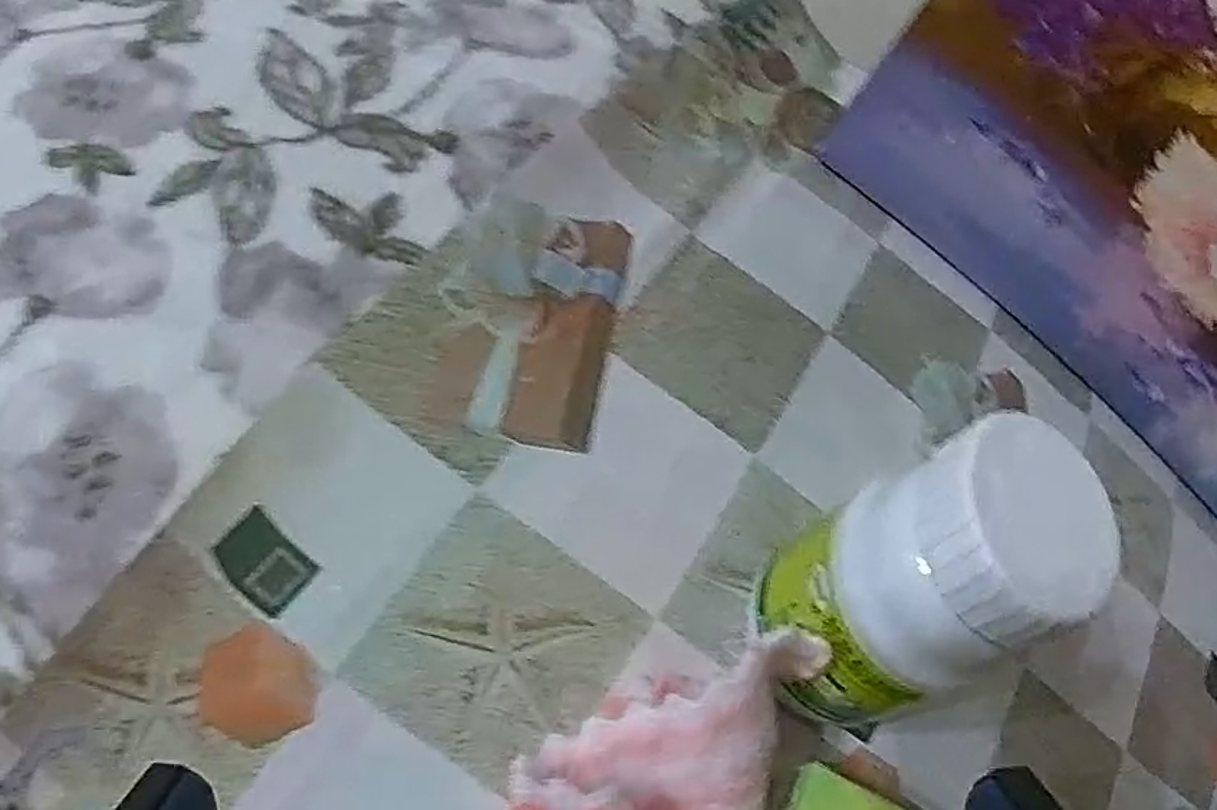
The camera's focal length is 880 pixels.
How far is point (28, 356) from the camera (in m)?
0.224
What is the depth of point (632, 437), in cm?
27.1
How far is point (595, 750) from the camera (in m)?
0.203
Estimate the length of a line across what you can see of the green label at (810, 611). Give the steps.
True size: about 5.3 cm
Edges: (780, 551), (868, 724)
Size in the image = sqrt((868 - 780)^2 + (724 - 551)^2) = 194 px
